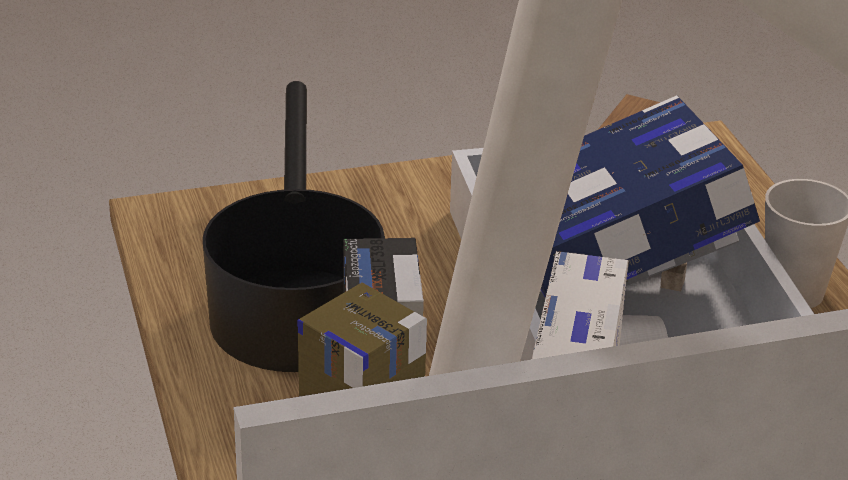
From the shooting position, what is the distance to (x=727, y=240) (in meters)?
1.68

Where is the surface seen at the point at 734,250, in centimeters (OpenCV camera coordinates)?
(30.7, 1.0, 175.5)

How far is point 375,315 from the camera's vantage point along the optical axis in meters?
1.37

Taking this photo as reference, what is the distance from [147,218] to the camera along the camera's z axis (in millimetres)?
1850

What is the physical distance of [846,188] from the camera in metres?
3.52

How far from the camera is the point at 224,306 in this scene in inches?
64.12

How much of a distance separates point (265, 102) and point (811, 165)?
3.741ft

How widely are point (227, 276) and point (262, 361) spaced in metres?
0.09

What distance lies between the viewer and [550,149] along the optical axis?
41.48 inches

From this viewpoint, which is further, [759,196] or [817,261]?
[759,196]

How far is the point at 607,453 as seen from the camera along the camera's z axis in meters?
1.12

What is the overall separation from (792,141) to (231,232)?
218.2cm

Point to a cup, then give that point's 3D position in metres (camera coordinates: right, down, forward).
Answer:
[806,241], at (0.364, 0.001, 1.685)

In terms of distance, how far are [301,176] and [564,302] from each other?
1.489ft

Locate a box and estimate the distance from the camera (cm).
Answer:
(652, 191), 159.4 cm

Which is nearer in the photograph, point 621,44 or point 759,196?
point 759,196

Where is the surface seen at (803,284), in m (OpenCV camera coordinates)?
(0.368, 0.043, 1.720)

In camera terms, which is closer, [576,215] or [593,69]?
[593,69]

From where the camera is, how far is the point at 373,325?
53.65 inches
